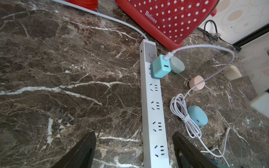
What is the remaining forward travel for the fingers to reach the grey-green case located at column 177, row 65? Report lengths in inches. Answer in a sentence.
Projected onto the approach axis, the distance from the fingertips to the grey-green case located at column 177, row 65 comes to 9.3 inches.
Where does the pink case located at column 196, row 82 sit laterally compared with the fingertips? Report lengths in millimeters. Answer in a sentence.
The arm's lateral step to align the jaws with the pink case located at column 196, row 82 is 211 millimeters to the right.
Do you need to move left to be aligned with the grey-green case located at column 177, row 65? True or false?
False
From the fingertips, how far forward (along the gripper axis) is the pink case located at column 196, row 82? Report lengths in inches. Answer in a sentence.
To be level with the pink case located at column 196, row 82, the gripper must still advance 8.6 inches.
